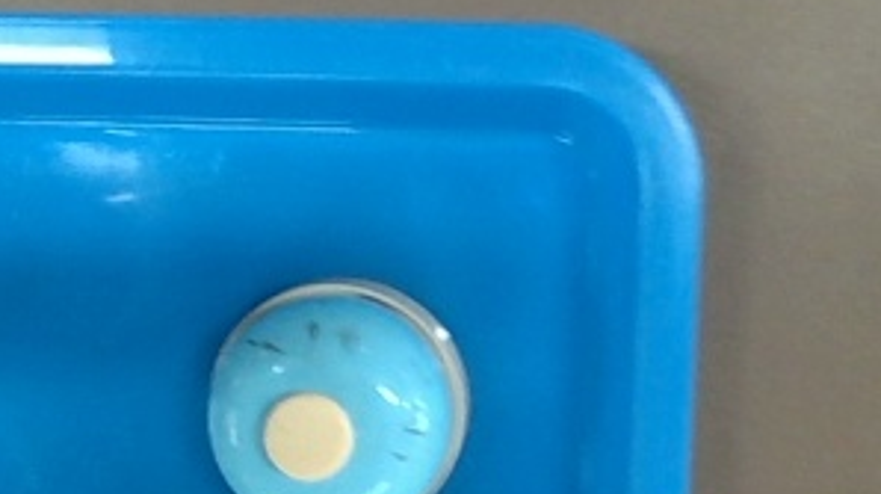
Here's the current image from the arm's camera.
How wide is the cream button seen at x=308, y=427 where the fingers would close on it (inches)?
0.8 inches or so.
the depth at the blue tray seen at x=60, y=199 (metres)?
Its depth is about 0.296 metres.
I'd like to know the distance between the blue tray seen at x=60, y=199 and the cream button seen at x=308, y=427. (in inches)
About 3.8 inches apart.
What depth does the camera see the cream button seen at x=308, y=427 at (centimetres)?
25.8 centimetres.
